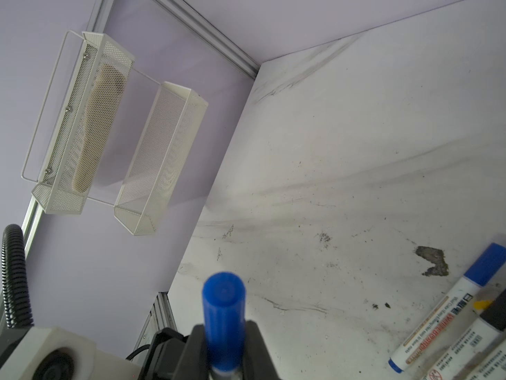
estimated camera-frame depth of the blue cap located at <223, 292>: 6.8 cm.
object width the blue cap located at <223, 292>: 1.2 cm.
